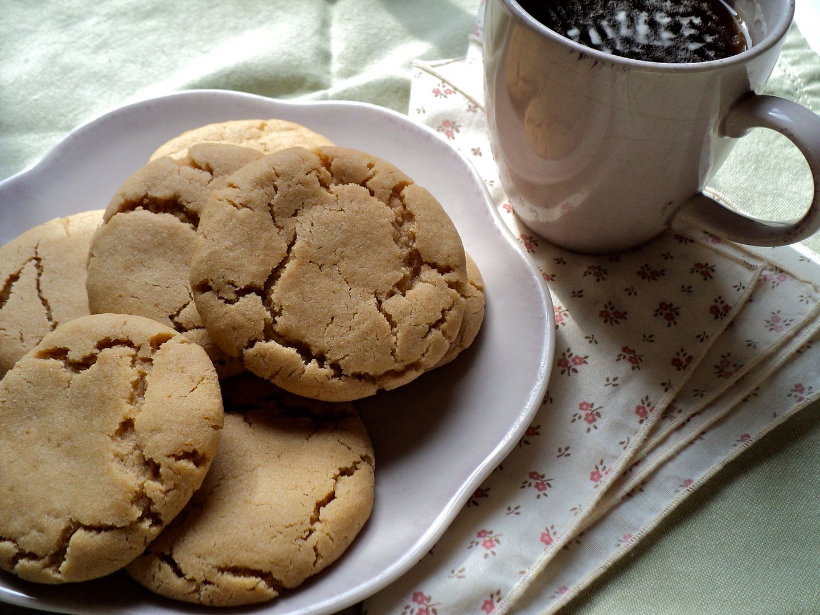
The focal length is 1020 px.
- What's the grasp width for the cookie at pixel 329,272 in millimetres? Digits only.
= 78
